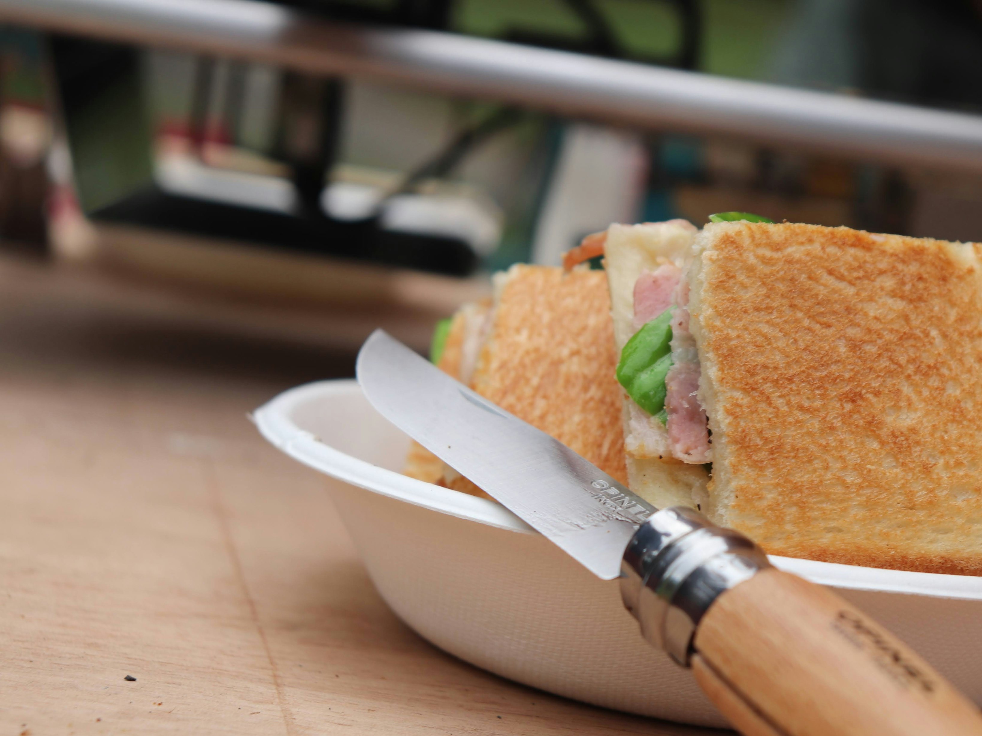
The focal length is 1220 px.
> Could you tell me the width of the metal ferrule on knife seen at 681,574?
The real width of the metal ferrule on knife seen at 681,574 is roughly 20 millimetres.
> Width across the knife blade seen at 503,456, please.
The width of the knife blade seen at 503,456 is 15 millimetres.
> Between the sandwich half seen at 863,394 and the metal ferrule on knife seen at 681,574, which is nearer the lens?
Of the metal ferrule on knife seen at 681,574 and the sandwich half seen at 863,394, the shallower in depth is the metal ferrule on knife.
